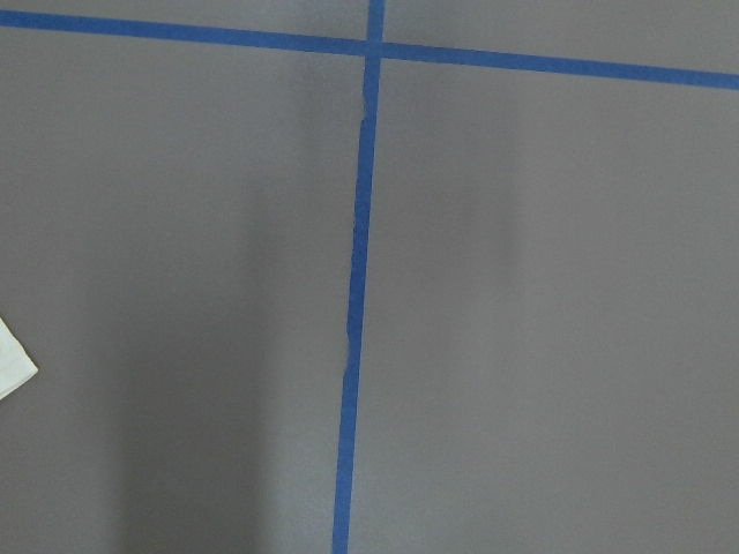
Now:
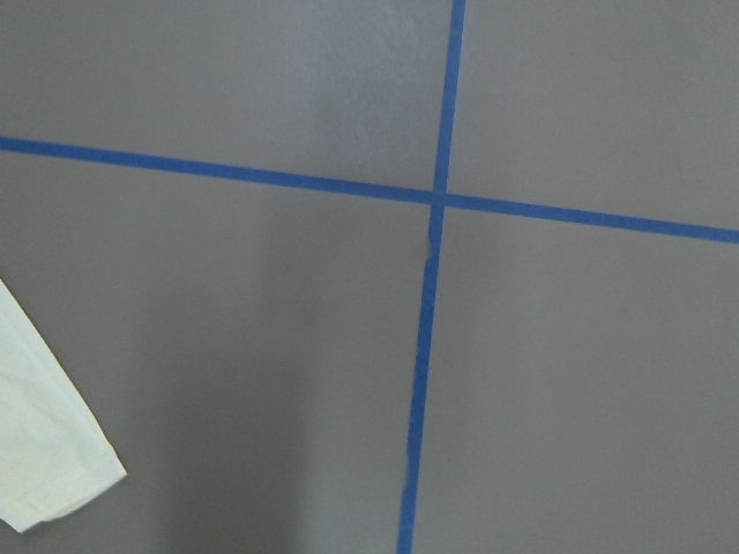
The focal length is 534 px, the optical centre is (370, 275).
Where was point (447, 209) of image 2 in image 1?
[383, 61]
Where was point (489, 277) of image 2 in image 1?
[433, 137]
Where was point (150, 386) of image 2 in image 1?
[57, 273]
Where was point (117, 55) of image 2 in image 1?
out of view
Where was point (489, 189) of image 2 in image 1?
[431, 36]
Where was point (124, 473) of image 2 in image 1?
[35, 370]
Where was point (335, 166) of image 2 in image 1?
[252, 15]
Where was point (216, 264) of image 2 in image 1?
[121, 135]
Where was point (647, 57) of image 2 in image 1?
out of view
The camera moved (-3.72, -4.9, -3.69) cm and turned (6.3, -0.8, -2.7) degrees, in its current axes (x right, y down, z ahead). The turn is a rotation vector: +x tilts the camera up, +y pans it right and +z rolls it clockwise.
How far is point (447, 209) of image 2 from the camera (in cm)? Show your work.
In image 1: (383, 61)
Lens distortion: small
With the camera's turn undone = (383, 61) rotated by (-6.3, 0.8, 2.7) degrees = (398, 127)
Disparity in y = 127 - 209 = -82 px
Pixels from centre = 127 - 275 = -148 px
Depth = (focal length × move down - pixels from centre × move ahead) / disparity = (534 × (-4.9) - (-148) × (-3.69)) / (-82) = (-2616.6 - 546.12) / (-82) = -3162.72 / (-82) = 38.6 cm
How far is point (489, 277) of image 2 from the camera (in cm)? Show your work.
In image 1: (433, 137)
Lens distortion: small
With the camera's turn undone = (433, 137) rotated by (-6.3, 0.8, 2.7) degrees = (444, 201)
Disparity in y = 201 - 277 = -76 px
Pixels from centre = 201 - 275 = -74 px
Depth = (focal length × move down - pixels from centre × move ahead) / disparity = (534 × (-4.9) - (-74) × (-3.69)) / (-76) = (-2616.6 - 273.06) / (-76) = -2889.66 / (-76) = 38.0 cm
